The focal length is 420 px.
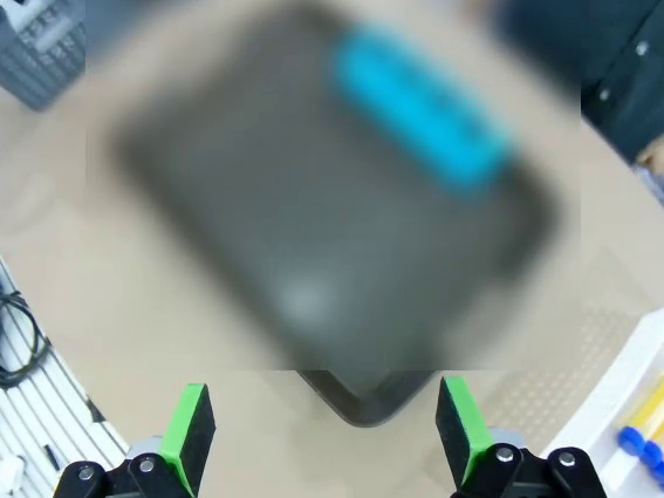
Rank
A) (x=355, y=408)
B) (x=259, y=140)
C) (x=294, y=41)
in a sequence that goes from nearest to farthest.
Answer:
(x=355, y=408), (x=259, y=140), (x=294, y=41)

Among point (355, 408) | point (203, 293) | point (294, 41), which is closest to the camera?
point (355, 408)

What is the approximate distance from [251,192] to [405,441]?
0.27m

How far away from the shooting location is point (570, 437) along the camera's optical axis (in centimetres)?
32.0

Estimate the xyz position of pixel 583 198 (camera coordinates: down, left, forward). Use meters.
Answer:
(-0.056, -0.270, 0.400)

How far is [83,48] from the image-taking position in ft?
1.39

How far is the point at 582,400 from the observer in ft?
1.15

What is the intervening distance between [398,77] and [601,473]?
0.44m

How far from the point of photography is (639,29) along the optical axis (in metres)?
0.36

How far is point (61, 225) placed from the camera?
0.40 meters

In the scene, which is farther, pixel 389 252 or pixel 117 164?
pixel 117 164

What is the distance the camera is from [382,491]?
0.34m

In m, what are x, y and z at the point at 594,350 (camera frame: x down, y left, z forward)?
(0.099, -0.265, 0.363)

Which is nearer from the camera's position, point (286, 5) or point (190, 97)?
point (190, 97)

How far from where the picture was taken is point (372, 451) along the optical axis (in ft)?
1.15

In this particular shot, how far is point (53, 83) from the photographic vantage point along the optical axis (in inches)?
16.66

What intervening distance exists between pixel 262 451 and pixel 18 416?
43.1cm

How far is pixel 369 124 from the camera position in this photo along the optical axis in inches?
16.38

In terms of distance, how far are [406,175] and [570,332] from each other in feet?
0.74

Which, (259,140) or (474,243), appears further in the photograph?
(259,140)

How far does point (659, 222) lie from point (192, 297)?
0.52 metres

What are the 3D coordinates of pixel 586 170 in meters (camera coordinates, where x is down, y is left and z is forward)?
(-0.089, -0.281, 0.408)

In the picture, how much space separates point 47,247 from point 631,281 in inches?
25.15
